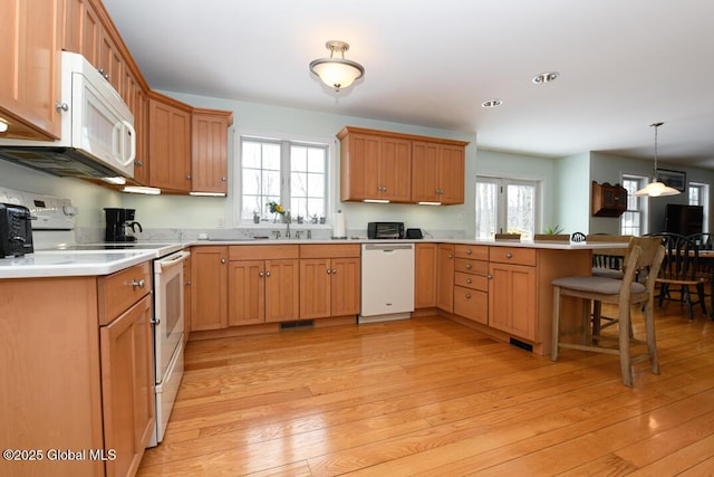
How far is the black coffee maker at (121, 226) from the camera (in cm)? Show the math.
Endpoints: (104, 228), (142, 228)
True size ≈ 30.0 cm
Size in the image = 142 - 104 = 38 px
Focal length ≈ 330 px
Distance from the camera = focal length * true size / size in the image = 330 * 30.0 / 38 = 260.5 cm
